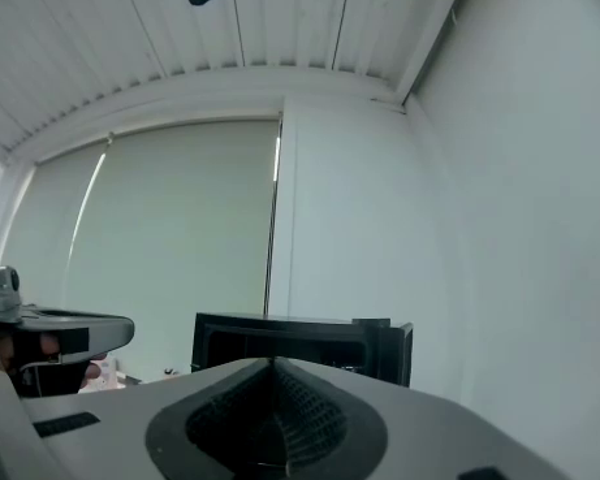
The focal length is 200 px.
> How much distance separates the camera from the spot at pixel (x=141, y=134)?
About 1.464 meters
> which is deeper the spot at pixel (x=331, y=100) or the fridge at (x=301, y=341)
The spot at pixel (x=331, y=100)
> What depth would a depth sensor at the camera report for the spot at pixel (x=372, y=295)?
About 0.990 meters
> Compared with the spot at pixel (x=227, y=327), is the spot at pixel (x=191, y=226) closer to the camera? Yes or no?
No
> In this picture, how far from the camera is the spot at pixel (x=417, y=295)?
About 1.015 meters
